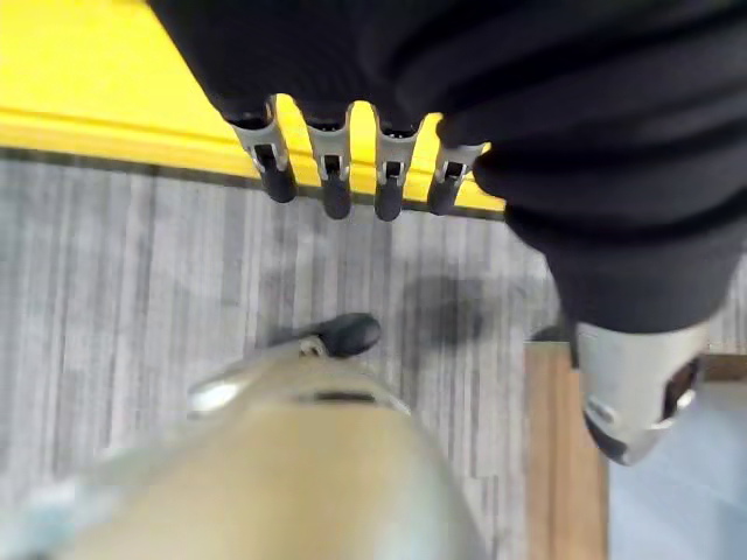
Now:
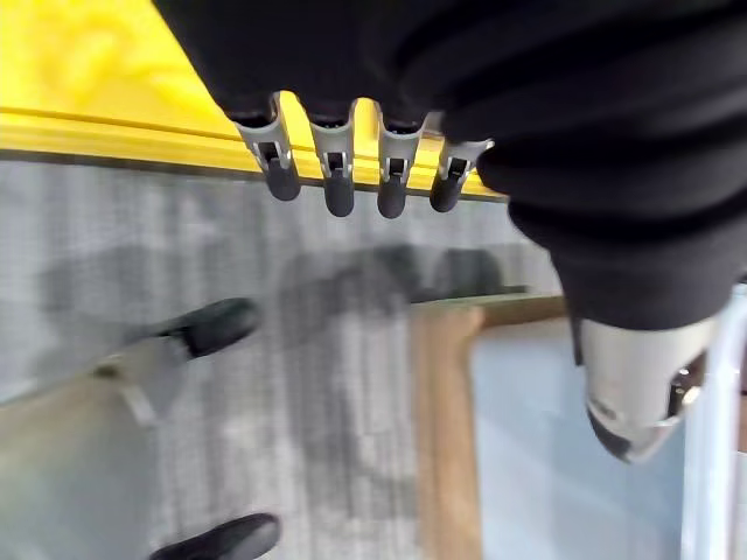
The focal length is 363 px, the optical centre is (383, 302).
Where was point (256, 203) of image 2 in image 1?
[386, 227]
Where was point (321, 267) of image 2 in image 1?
[437, 292]
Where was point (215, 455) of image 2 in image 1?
hidden
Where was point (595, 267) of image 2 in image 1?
on the gripper
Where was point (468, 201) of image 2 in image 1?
hidden
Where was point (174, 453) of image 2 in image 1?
hidden
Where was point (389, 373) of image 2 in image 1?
[501, 413]
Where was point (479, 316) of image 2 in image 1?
hidden
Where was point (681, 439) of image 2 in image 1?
out of view
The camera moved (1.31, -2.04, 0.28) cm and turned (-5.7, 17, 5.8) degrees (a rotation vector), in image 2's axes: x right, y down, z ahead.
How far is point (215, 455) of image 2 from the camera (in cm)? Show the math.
Same point in image 1: hidden, so can't triangulate
Depth ≈ 55.9 cm
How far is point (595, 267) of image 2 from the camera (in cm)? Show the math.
Same point in image 1: it moves with the camera, so can't triangulate
Depth ≈ 6.4 cm
